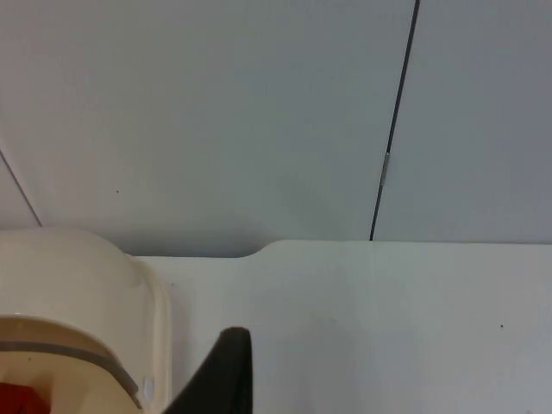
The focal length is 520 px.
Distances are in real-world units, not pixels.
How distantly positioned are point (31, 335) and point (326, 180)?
0.343m

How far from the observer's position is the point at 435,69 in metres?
0.447

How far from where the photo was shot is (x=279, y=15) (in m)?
0.415

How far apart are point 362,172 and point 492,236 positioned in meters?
0.195

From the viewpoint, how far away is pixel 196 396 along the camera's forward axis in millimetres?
84

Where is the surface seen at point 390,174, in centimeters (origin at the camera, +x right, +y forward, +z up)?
(12.0, 54.8, 4.9)

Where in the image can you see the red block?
(17, 399)

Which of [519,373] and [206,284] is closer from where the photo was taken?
[519,373]

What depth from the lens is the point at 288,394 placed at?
511 mm

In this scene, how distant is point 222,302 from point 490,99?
0.338m

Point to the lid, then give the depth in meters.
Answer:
(78,285), 0.320 meters

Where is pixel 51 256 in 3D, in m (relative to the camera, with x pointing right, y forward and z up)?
(-0.139, 0.330, -0.022)

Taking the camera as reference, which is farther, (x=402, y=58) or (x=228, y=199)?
(x=228, y=199)

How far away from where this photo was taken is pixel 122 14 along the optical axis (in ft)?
1.382

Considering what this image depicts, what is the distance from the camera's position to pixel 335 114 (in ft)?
1.603

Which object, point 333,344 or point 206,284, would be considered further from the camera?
point 206,284

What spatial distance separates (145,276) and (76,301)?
0.115 m

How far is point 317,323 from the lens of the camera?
0.562 metres

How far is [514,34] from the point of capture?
1.376 feet
